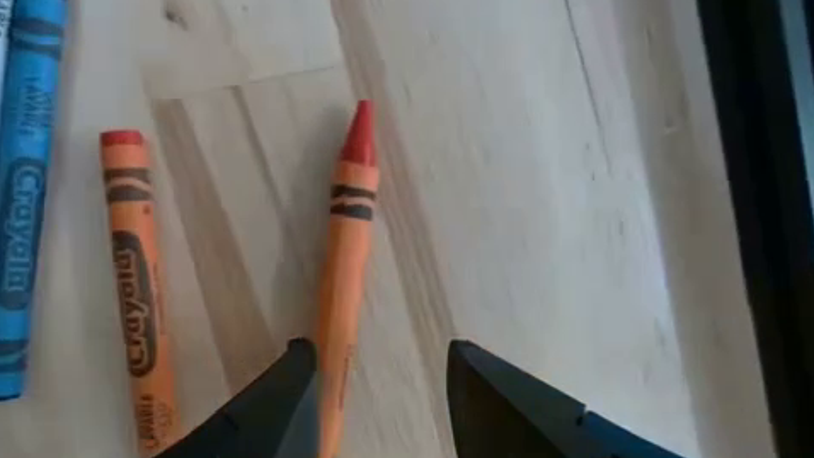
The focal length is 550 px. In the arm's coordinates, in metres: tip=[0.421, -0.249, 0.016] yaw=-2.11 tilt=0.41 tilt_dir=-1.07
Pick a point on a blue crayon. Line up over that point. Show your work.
Blue crayon: pixel (16, 203)
Going straight down, the gripper lands at: (371, 348)
Gap right in the image ≈ -0.071 m
Gap up in the image ≈ 0.031 m
Image right, in the arm's axes = (cos(yaw), sin(yaw)) = (cos(-2.11), sin(-2.11)) = (-0.513, -0.858)
Image up, in the arm's axes = (-sin(yaw), cos(yaw)) = (0.858, -0.513)
Move = gap right × image right + gap up × image up = -0.071 × (-0.513, -0.858) + 0.031 × (0.858, -0.513) = (0.063, 0.045) m
Goal = tip + move = (0.421, -0.249) + (0.063, 0.045) = (0.484, -0.204) m
Length of the move = √(0.063² + 0.045²) = 0.077 m
Lined up to begin with (within 0.02 m)? 0.077 ≥ 0.02, so no
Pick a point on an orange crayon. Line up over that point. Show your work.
Orange crayon: pixel (343, 286)
Going straight down, the gripper lands at: (371, 348)
Gap right in the image ≈ -0.007 m
Gap up in the image ≈ 0.014 m
Image right, in the arm's axes = (cos(yaw), sin(yaw)) = (cos(-2.11), sin(-2.11)) = (-0.513, -0.858)
Image up, in the arm's axes = (-sin(yaw), cos(yaw)) = (0.858, -0.513)
Move = gap right × image right + gap up × image up = -0.007 × (-0.513, -0.858) + 0.014 × (0.858, -0.513) = (0.016, -0.001) m
Goal = tip + move = (0.421, -0.249) + (0.016, -0.001) = (0.437, -0.250) m
Length of the move = √(0.016² + (-0.001)²) = 0.016 m
Lined up to begin with (within 0.02 m)? 0.016 < 0.02, so yes
